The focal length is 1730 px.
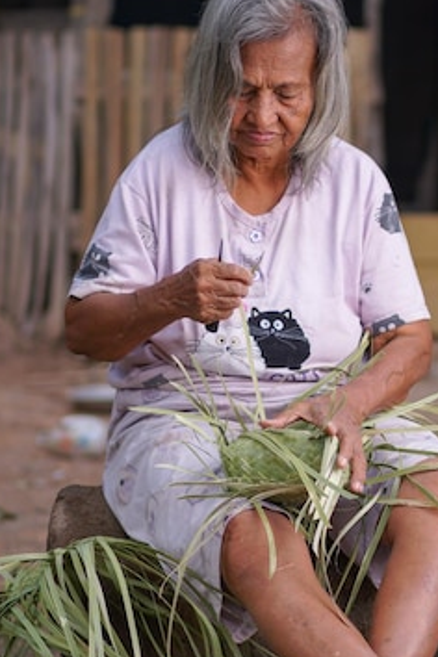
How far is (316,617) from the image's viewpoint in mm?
2887

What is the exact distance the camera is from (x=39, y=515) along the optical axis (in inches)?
210

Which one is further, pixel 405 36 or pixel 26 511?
pixel 405 36

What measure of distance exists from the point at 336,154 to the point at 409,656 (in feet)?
3.46

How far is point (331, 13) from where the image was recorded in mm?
3298

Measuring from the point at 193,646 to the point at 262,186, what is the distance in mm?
919

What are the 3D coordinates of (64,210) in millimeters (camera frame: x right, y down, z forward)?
(-787, -599, 8790)

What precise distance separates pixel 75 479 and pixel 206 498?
284cm

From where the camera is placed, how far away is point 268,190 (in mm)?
3448

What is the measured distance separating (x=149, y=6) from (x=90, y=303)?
28.5 feet

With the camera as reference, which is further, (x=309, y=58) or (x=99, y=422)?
(x=99, y=422)

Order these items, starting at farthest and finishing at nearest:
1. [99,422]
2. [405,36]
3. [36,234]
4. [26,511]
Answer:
[405,36] > [36,234] > [99,422] > [26,511]

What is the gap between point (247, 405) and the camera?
333 cm

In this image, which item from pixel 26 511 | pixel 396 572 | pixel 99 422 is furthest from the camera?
pixel 99 422

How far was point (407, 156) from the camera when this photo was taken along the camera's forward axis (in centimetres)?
1198

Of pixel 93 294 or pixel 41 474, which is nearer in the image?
pixel 93 294

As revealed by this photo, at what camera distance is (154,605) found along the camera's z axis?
10.6ft

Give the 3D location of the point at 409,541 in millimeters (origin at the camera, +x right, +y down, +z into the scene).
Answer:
(338, 377, 3070)

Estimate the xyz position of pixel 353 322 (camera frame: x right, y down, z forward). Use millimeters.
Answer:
(264, -13, 3385)

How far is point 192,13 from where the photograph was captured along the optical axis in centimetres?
1175

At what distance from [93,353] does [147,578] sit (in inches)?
17.4

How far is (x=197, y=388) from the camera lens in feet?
11.0

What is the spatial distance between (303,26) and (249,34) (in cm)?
12
